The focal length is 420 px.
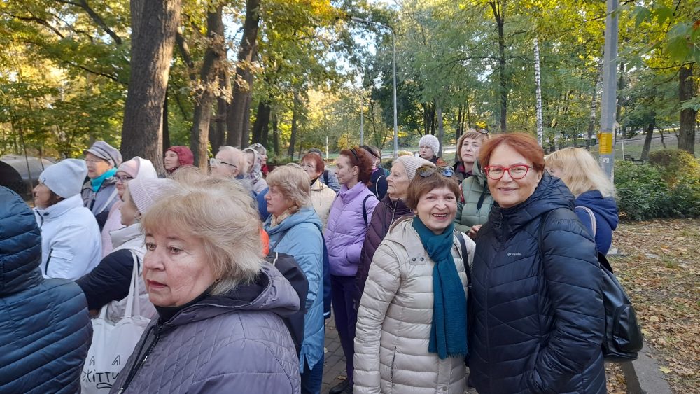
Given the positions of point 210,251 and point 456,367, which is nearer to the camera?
point 210,251

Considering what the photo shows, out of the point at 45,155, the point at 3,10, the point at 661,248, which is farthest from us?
the point at 45,155

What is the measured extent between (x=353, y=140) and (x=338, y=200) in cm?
4806

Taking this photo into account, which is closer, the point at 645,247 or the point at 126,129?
the point at 126,129

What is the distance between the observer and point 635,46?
12.4 feet

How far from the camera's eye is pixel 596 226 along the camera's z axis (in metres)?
2.68

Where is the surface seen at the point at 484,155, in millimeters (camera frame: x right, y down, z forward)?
(681, -210, 2125)

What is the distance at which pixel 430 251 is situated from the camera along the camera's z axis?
2184 mm

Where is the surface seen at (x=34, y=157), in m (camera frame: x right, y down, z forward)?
(-13.06, -1.62, 17.31)

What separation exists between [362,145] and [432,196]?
12.8 feet

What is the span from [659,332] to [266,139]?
2094 cm

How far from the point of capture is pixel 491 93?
57.7 ft

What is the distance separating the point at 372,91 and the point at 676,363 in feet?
116

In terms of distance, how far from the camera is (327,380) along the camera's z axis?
3.92 m

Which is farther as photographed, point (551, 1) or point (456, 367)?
point (551, 1)

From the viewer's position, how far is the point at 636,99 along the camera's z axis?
71.5 ft

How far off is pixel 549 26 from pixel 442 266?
1147 centimetres

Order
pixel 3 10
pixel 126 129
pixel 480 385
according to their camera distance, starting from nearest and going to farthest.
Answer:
pixel 480 385 < pixel 126 129 < pixel 3 10

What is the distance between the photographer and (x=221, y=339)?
3.91 ft

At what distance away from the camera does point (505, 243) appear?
193 centimetres

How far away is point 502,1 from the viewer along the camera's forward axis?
15500mm

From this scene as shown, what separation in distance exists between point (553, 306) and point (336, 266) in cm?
226

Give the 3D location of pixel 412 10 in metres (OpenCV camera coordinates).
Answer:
(5.58, -16.59, 37.25)
